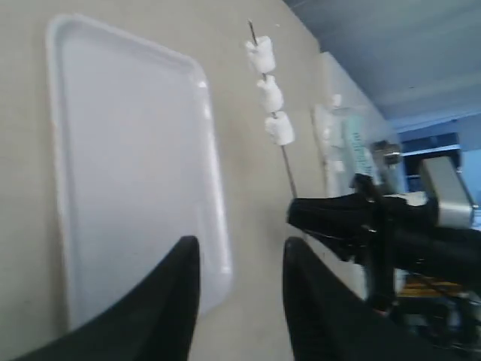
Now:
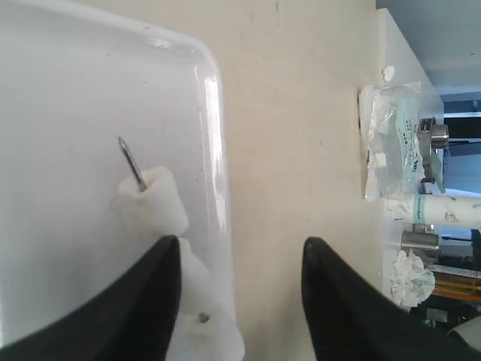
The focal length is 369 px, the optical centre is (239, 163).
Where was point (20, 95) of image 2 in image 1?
[102, 79]
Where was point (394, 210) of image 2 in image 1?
hidden
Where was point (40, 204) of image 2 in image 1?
[114, 140]
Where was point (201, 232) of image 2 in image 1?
[203, 183]
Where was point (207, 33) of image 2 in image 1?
[196, 57]
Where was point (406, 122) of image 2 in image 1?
[355, 134]
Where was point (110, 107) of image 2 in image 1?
[145, 93]
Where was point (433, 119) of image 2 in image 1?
[385, 140]
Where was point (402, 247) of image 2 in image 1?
hidden
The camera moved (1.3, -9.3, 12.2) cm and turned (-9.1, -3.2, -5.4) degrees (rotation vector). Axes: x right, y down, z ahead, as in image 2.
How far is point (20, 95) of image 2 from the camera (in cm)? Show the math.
Same point in image 1: (102, 79)
Lens distortion: small
Corrected for the turn = (102, 79) rotated by (9.1, 3.2, 5.4) degrees = (130, 5)
Disparity in x = 130 - 20 = 110 px
Pixels from centre = 130 - 239 = -109 px
Depth = (focal length · move right - pixels from centre · move ahead) / disparity = (369 · 1.3 - (-109) · 12.2) / 110 = (479.7 - (-1329.8)) / 110 = 1809.5 / 110 = 16.4 cm
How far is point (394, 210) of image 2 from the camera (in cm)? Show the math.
Same point in image 1: hidden, so can't triangulate
Depth by eye ≈ 80.2 cm
